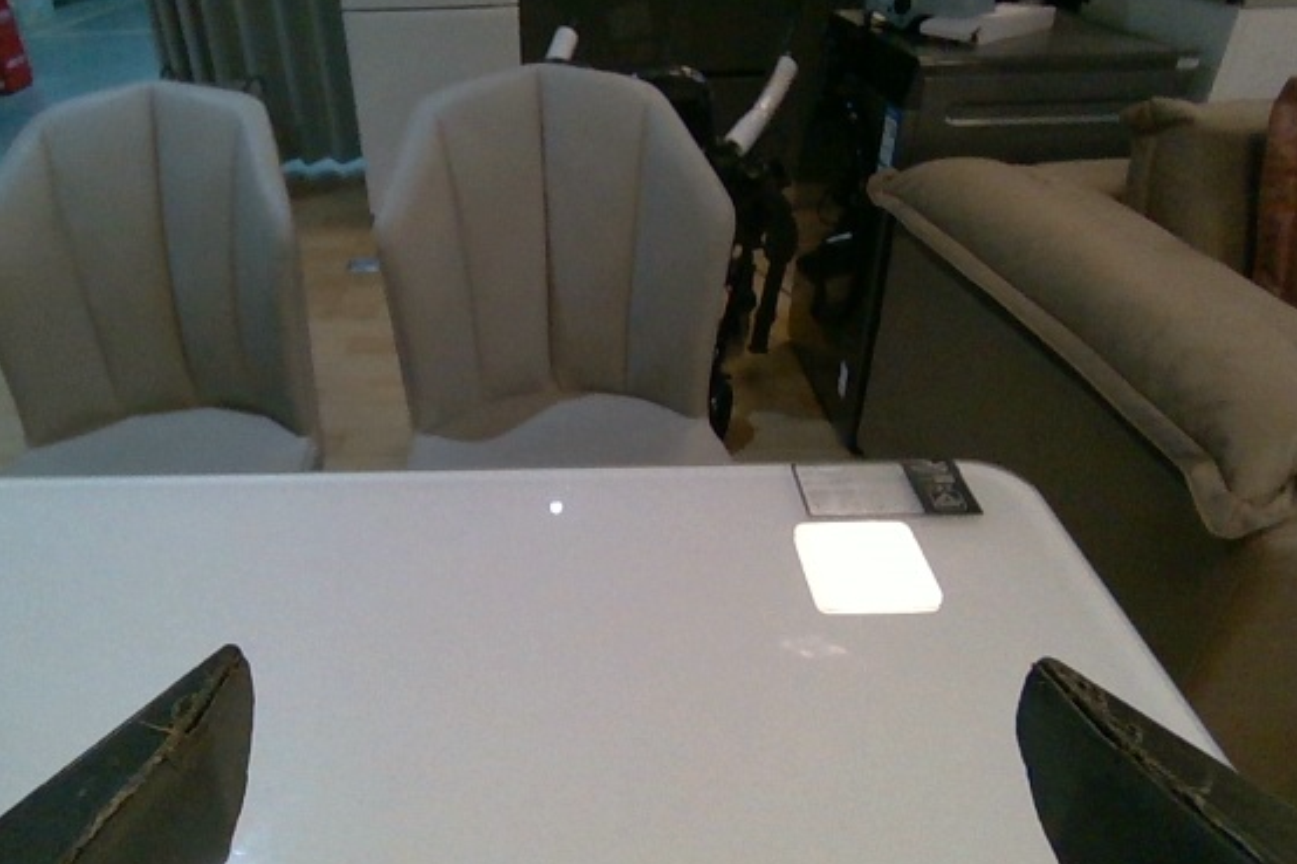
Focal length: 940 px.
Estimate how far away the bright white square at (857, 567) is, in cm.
70.1
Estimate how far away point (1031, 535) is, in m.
0.720
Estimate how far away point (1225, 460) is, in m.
0.962
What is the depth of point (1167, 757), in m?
0.081
